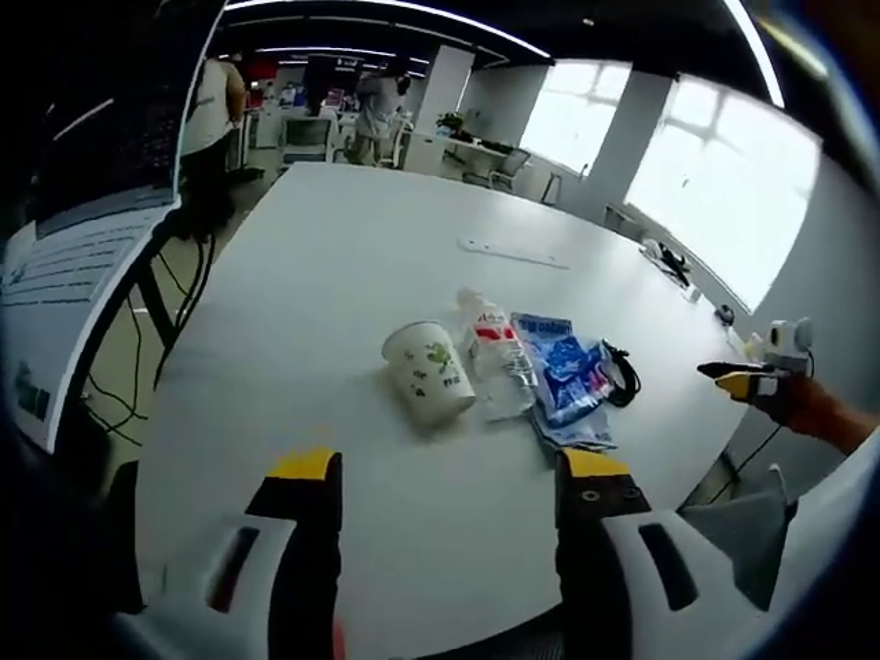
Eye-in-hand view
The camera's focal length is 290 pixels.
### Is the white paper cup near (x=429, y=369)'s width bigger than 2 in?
Yes

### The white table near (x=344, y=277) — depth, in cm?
Approximately 39.3 cm

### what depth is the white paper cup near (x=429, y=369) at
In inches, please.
Approximately 10.0 in

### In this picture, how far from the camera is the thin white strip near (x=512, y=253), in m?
Approximately 0.624 m

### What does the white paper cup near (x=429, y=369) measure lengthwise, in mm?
Approximately 97 mm

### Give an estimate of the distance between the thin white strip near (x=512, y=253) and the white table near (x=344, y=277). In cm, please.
Approximately 38.3 cm

